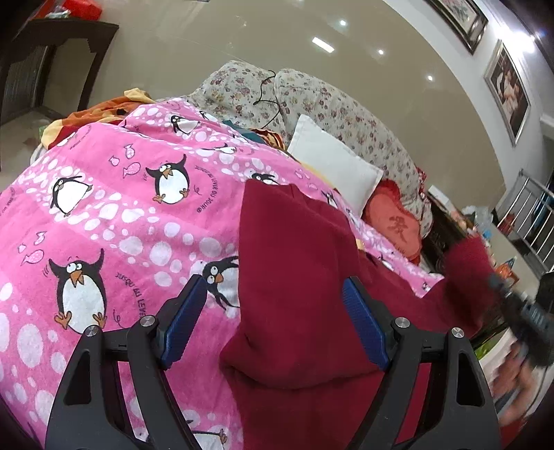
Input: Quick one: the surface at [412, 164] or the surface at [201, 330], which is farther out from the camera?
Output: the surface at [412, 164]
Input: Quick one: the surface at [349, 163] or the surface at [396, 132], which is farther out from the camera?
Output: the surface at [396, 132]
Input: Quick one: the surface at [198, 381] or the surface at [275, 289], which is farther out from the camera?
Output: the surface at [275, 289]
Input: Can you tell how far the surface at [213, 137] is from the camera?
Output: approximately 321 millimetres
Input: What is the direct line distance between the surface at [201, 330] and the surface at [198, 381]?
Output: approximately 36 millimetres
